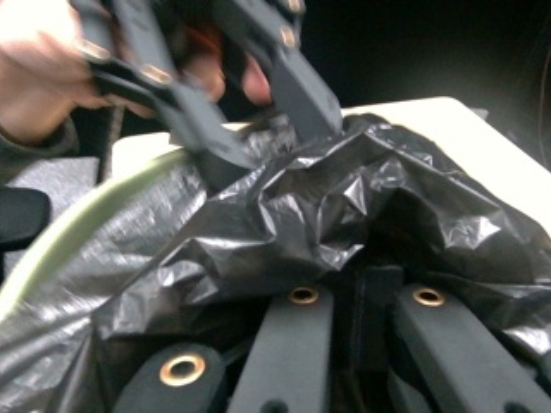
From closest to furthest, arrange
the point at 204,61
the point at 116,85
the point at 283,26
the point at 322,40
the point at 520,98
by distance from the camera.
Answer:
the point at 116,85
the point at 283,26
the point at 204,61
the point at 322,40
the point at 520,98

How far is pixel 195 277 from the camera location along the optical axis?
0.076 meters

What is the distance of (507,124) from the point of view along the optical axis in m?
1.502

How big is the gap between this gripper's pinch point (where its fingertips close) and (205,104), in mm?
61

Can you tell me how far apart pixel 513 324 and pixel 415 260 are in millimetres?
23

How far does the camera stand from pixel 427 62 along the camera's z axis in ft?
4.297

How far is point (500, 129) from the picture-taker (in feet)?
5.029

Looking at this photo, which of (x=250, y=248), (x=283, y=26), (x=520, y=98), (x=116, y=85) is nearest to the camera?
(x=250, y=248)

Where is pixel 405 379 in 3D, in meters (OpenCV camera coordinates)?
(0.025, 0.033, 0.069)

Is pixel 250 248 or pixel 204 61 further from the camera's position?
pixel 204 61

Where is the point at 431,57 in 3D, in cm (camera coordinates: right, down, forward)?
(56.1, -53.6, 129.9)

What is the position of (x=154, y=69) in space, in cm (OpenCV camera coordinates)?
(-4.1, -4.7, 13.1)

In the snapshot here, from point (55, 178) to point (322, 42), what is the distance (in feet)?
3.777

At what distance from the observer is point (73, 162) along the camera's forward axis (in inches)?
63.59

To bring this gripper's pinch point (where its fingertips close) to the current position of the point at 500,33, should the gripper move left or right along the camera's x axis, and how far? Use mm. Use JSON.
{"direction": "right", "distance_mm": 803}

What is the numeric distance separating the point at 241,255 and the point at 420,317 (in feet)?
0.117

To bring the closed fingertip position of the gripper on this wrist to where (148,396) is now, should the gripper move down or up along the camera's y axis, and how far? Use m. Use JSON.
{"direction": "down", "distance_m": 0.020}

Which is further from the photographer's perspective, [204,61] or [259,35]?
[204,61]

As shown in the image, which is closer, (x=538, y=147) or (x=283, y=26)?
(x=283, y=26)

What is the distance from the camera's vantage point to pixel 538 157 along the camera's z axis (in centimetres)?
147.2

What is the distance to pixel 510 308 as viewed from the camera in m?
0.071

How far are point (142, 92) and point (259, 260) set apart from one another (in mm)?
91

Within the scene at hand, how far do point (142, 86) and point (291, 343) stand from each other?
111mm

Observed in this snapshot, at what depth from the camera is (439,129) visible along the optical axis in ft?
1.988

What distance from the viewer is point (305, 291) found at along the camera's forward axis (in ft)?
0.249

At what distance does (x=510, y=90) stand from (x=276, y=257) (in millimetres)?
1717

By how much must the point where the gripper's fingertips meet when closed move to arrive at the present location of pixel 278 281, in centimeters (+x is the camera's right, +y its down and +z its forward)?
(-1.7, 0.8, -3.6)
